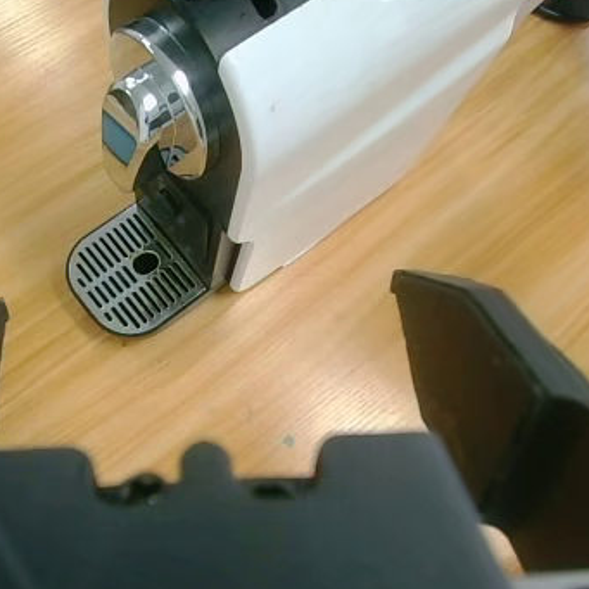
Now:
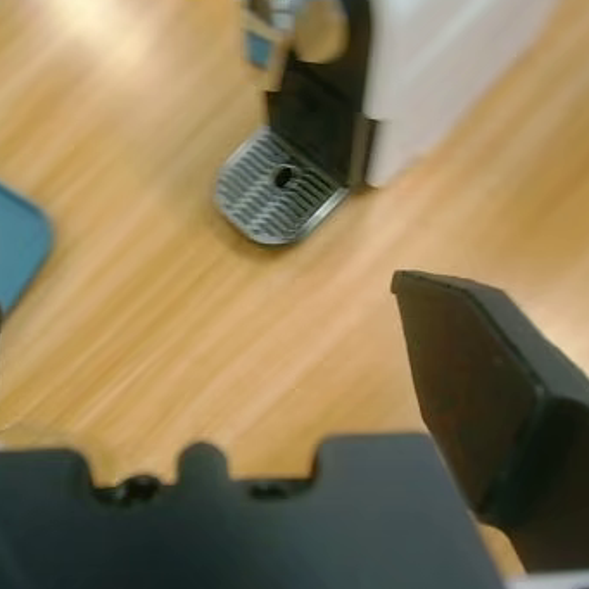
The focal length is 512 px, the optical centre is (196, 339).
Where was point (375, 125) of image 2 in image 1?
[238, 241]
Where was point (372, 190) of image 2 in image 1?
[233, 294]
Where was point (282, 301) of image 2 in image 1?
[125, 393]
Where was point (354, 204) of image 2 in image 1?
[214, 305]
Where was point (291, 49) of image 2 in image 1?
[160, 149]
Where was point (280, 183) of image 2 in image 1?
[141, 270]
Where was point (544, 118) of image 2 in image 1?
[397, 253]
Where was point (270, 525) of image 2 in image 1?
on the gripper
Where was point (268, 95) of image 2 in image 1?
[138, 180]
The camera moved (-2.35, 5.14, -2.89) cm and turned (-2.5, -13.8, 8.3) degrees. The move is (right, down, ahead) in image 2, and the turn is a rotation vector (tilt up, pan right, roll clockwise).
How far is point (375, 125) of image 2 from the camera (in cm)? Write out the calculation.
Match in image 1: (238, 241)
Lens distortion: small
With the camera's turn undone = (238, 241) rotated by (2.5, 13.8, -8.3) degrees = (350, 198)
Parallax in y = 198 - 125 = 73 px
Pixels from centre = 198 - 339 = -141 px
Depth = (focal length * move down - pixels from centre * move ahead) / parallax = (512 * 5.14 - (-141) * (-2.89)) / 73 = (2631.68 - 407.49) / 73 = 2224.19 / 73 = 30.5 cm
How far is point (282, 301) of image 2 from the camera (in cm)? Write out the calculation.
Match in image 1: (125, 393)
Lens distortion: small
With the camera's turn undone = (125, 393) rotated by (2.5, 13.8, -8.3) degrees = (255, 371)
Parallax in y = 371 - 301 = 70 px
Pixels from centre = 371 - 339 = 32 px
Depth = (focal length * move down - pixels from centre * move ahead) / parallax = (512 * 5.14 - 32 * (-2.89)) / 70 = (2631.68 - (-92.48)) / 70 = 2724.16 / 70 = 38.9 cm
